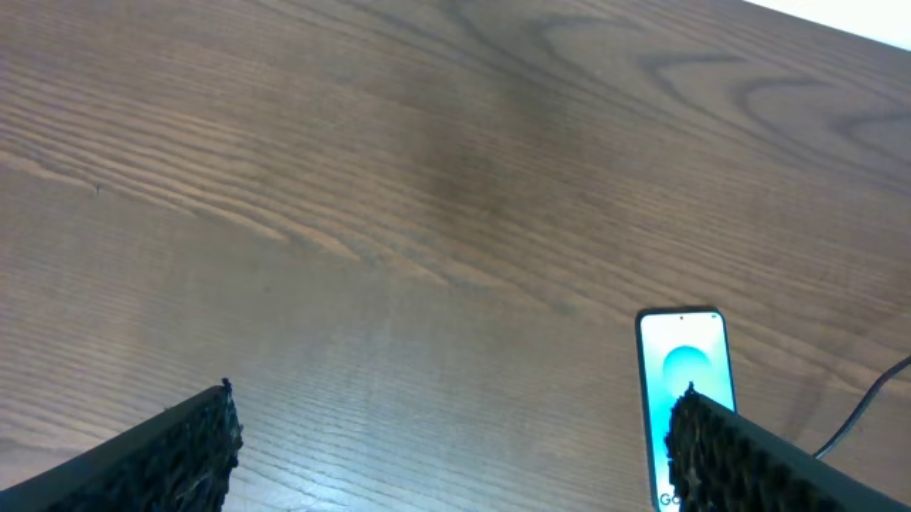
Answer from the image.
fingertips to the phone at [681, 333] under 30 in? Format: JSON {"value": true}
